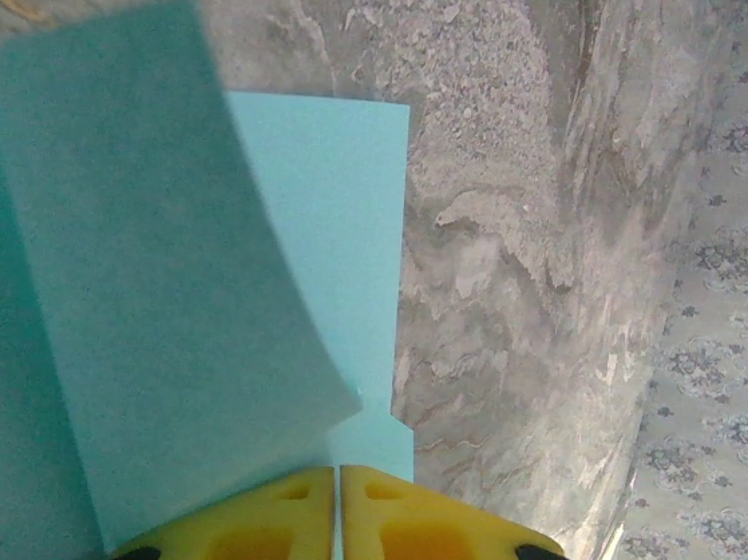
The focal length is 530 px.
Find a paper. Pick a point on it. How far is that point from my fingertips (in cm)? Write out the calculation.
Where the fingertips would meet: pixel (333, 494), depth: about 9.3 cm
Paper: pixel (196, 369), depth: about 6.7 cm
Forward = object depth - fingertip depth = 6.7 - 9.3 = -2.6 cm
Right of the fingertips: about -1.8 cm
Down from the fingertips: about -2.6 cm
Straight-line distance = sqrt(forward^2 + right^2 + down^2) = sqrt((-2.6)^2 + (-1.8)^2 + (-2.6)^2) = 4.1 cm
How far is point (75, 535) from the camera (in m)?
0.06
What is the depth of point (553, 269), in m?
0.18
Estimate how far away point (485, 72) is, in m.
0.11
